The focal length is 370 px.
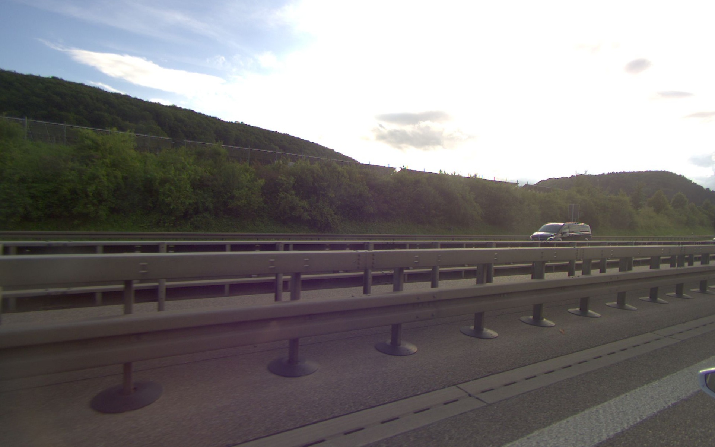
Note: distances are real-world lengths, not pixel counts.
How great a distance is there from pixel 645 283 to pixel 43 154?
26.9 m

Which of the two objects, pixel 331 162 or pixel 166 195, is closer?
pixel 166 195

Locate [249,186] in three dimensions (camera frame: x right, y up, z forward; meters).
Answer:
(-7.61, 2.62, 25.18)

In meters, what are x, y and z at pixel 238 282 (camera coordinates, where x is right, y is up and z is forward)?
(-1.54, -0.69, 4.63)

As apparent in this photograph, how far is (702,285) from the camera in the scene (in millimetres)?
9023

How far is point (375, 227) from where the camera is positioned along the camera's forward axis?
99.7 feet

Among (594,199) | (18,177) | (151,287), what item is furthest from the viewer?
(594,199)

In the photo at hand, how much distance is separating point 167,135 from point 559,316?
3187 cm

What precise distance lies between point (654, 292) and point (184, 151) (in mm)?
28338

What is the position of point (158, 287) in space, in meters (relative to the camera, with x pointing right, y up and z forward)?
(-2.18, -0.64, 3.97)

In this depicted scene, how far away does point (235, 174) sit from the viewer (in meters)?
26.1

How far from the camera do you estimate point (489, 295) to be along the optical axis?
457cm

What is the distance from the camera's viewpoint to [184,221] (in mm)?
23366

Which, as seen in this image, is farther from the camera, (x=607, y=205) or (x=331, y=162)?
(x=607, y=205)

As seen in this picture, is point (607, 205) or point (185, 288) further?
point (607, 205)

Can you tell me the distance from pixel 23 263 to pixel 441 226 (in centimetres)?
3383

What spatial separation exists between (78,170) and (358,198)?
744 inches

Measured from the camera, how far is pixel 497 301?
14.9 ft

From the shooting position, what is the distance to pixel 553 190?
4946cm

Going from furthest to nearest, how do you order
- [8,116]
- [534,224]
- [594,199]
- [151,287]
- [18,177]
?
1. [594,199]
2. [534,224]
3. [8,116]
4. [18,177]
5. [151,287]

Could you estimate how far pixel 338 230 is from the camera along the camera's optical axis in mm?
28241

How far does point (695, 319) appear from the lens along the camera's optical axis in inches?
240

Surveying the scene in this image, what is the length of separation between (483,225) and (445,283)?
35.5 m
